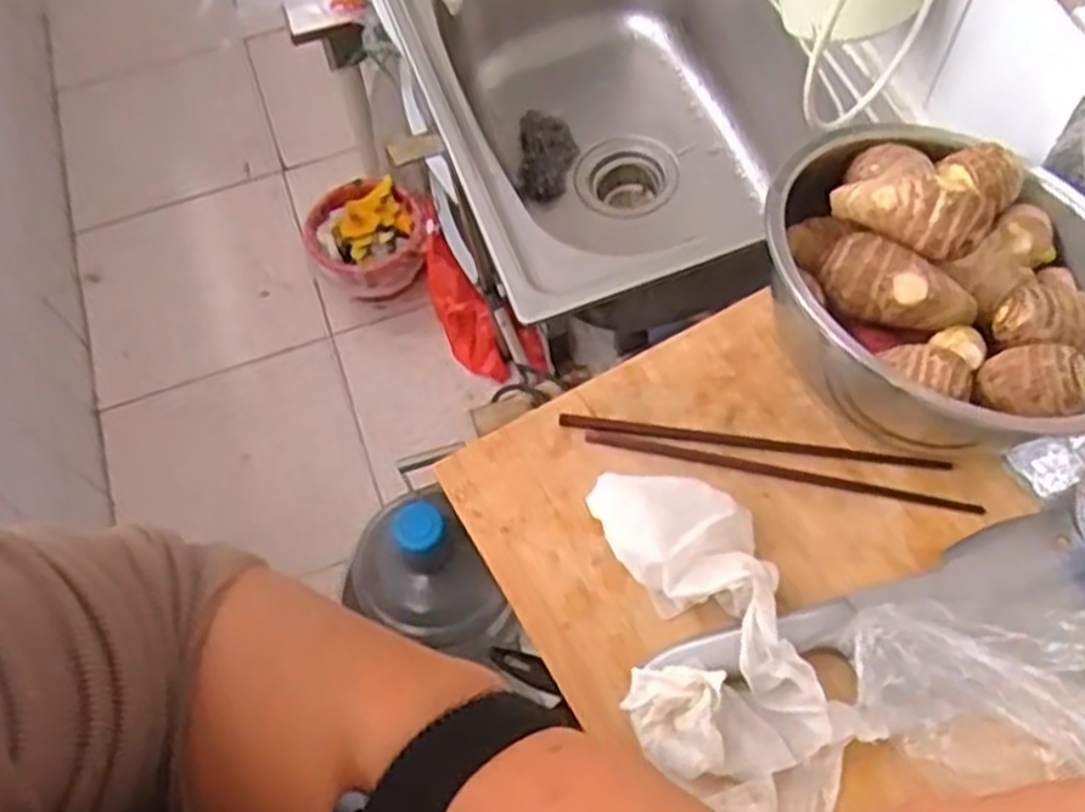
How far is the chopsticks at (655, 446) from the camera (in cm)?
60.9
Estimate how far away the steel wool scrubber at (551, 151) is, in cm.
103.2
